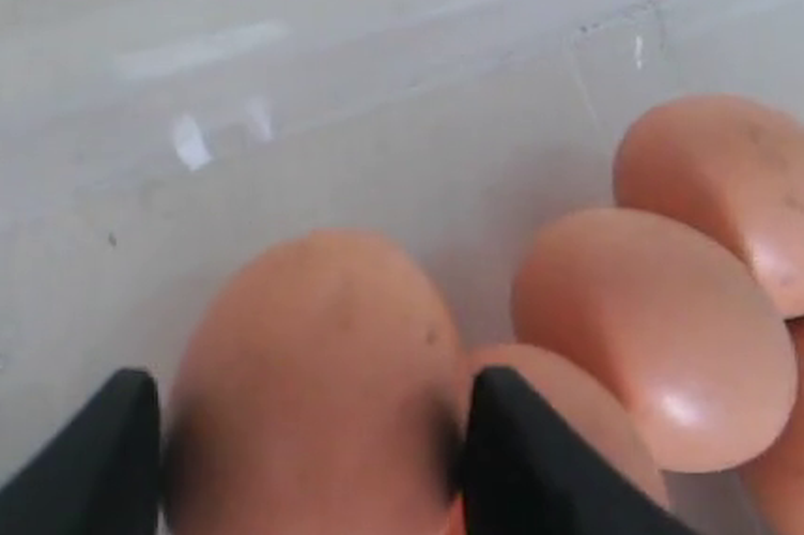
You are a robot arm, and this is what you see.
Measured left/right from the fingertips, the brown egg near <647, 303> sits 5.5cm to the right.
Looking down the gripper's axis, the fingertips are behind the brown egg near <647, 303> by 3.8cm.
